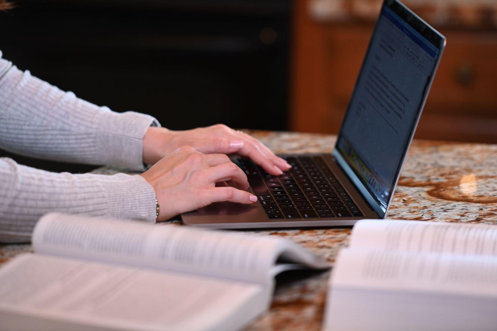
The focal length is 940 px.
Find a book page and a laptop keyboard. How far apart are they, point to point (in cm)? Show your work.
Book page: at (165, 247), depth: about 74.4 cm
Laptop keyboard: at (300, 190), depth: about 97.0 cm
Gap in the image plane: about 12.5 cm
Depth gap = 97.0 - 74.4 = 22.6 cm
Total distance = sqrt(gap in the image plane^2 + depth gap^2) = sqrt(12.5^2 + 22.6^2) = 25.8 cm
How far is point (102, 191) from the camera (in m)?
0.86
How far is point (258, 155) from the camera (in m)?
1.03
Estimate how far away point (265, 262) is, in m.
0.72
